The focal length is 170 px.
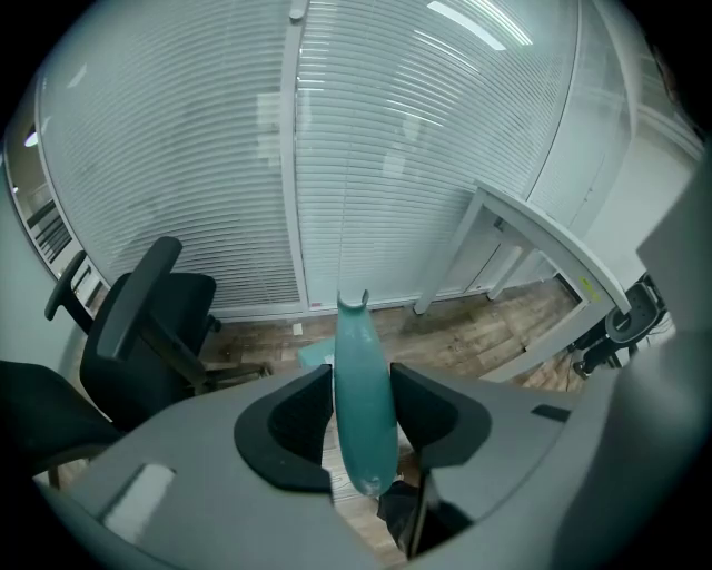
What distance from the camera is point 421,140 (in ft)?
1.30

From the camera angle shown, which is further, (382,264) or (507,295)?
(507,295)

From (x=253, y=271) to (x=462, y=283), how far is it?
1194mm

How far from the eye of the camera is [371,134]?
0.37 meters

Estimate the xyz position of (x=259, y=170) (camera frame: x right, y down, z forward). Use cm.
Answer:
(-26.4, -30.7, 36.7)

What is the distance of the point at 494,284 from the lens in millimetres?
1167

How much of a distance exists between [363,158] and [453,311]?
1039mm

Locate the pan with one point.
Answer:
[314, 355]

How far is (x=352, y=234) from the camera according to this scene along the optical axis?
59.5 centimetres

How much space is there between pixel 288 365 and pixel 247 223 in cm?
61.0

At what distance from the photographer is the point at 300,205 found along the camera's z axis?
1.555 feet

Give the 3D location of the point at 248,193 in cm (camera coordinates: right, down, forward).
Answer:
(-31.4, -26.3, 40.2)

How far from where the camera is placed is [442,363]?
77.9 cm

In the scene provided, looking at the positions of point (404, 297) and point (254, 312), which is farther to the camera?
point (404, 297)

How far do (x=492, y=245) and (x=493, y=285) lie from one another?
575 mm

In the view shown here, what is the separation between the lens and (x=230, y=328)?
74.5 centimetres

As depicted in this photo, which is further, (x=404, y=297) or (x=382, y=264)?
(x=404, y=297)

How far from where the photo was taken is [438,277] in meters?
0.77
